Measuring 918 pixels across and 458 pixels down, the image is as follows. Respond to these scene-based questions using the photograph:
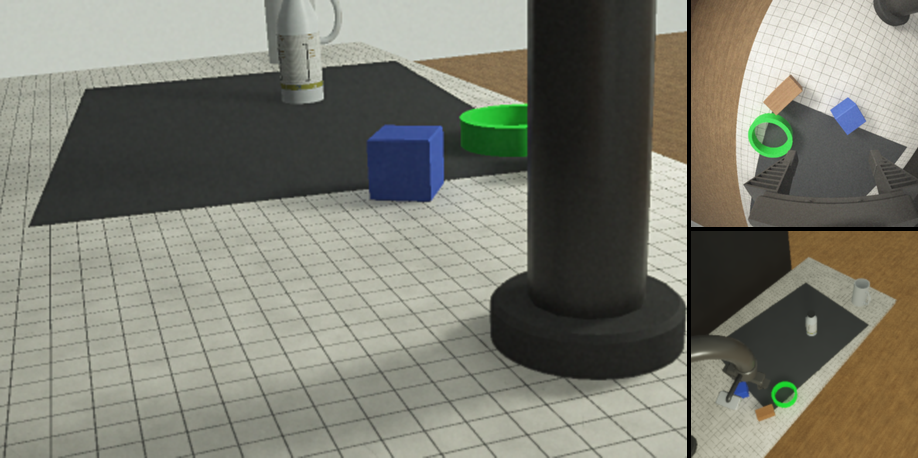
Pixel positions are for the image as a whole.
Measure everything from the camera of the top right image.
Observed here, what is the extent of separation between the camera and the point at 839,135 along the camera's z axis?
0.29 m

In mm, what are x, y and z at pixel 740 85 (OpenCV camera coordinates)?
(-507, -212, 959)

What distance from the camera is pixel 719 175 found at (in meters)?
1.33

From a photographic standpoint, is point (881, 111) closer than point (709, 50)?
Yes

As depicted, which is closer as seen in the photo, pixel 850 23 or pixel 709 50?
pixel 850 23

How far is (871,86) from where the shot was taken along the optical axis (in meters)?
0.25

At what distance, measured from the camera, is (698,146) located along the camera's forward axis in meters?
1.16

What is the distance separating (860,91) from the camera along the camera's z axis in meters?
0.25

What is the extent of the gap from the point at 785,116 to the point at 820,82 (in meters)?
0.10

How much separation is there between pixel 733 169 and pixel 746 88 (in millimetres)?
1408

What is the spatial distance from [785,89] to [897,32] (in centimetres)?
26.6

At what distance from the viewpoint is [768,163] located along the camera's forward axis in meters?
0.32

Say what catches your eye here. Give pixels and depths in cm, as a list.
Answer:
- cube [848,115]: 22.3 cm
- block [783,94]: 21.7 cm

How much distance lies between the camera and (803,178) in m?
0.34

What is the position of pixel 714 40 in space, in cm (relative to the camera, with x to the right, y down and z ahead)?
(-76.6, -56.4, 80.5)

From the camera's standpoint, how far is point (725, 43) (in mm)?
827

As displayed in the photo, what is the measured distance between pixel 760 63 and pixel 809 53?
0.09 m
